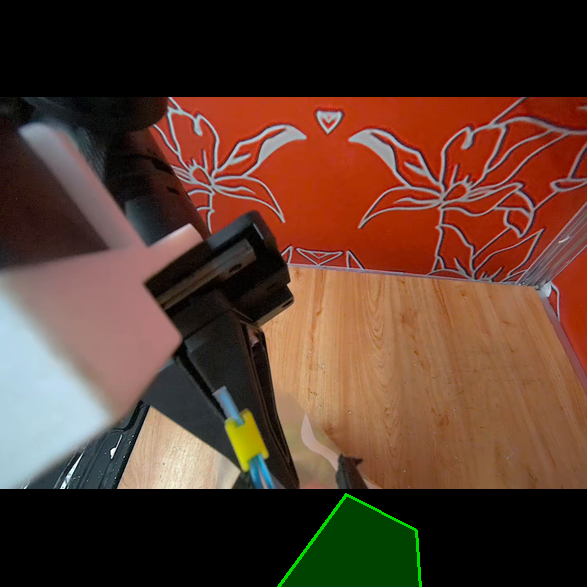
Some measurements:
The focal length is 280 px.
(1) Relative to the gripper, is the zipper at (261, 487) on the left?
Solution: Yes.
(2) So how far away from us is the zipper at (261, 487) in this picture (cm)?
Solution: 8.7
